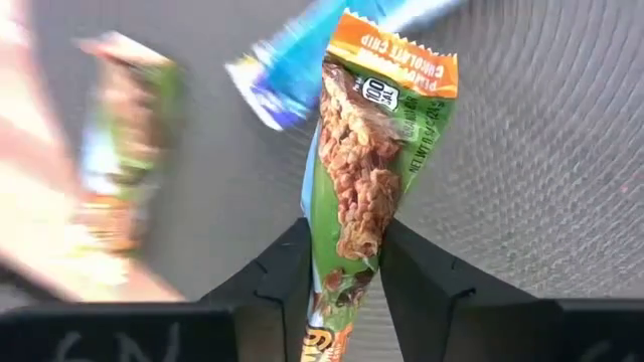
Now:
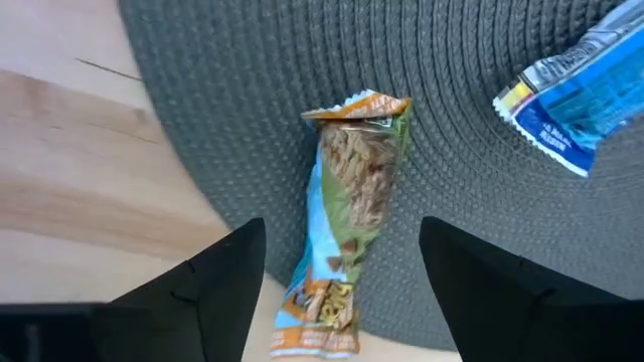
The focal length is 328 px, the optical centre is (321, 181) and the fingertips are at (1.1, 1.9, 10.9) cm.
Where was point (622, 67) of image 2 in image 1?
[302, 45]
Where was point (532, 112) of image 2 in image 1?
[257, 83]
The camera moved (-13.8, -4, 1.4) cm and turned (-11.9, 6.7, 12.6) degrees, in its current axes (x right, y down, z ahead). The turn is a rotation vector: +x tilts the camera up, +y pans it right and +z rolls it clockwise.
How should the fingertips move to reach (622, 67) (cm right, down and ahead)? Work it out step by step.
Match in image 1: (302, 45)
Lens distortion: small
Corrected for the turn = (302, 45) rotated by (11.9, -6.7, -12.6) degrees = (217, -34)
Shift in x = 217 - 622 = -405 px
Pixels from centre = 217 - 321 = -104 px
Depth = (focal length × move right - pixels from centre × move ahead) / shift = (328 × (-13.8) - (-104) × 1.4) / (-405) = (-4526.4 - (-145.6)) / (-405) = -4380.8 / (-405) = 10.8 cm
Right of the camera = (x - centre x) × depth / focal length = (622 - 321) × 10.8 / 328 = 9.9 cm
Down from the camera = (y - centre y) × depth / focal length = (67 - 181) × 10.8 / 328 = -3.8 cm
Offset = (right, down, depth) - fingertips = (9.9, -3.8, 10.8) - (1.1, 1.9, 10.9) = (8.8, -5.7, -0.1) cm
Would the fingertips close on that exact spot? no
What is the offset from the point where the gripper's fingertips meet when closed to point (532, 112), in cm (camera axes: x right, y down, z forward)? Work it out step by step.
Match in image 1: (257, 83)
Lens distortion: small
Corrected for the turn = (257, 83) rotated by (11.9, -6.7, -12.6) degrees = (178, 22)
Shift in x = 178 - 532 = -354 px
Pixels from centre = 178 - 321 = -143 px
Depth = (focal length × move right - pixels from centre × move ahead) / shift = (328 × (-13.8) - (-143) × 1.4) / (-354) = (-4526.4 - (-200.2)) / (-354) = -4326.2 / (-354) = 12.2 cm
Right of the camera ≈ 8.0 cm
Down from the camera ≈ -2.6 cm
Offset = (right, down, depth) - fingertips = (8.0, -2.6, 12.2) - (1.1, 1.9, 10.9) = (6.9, -4.5, 1.3) cm
Would the fingertips close on that exact spot? no
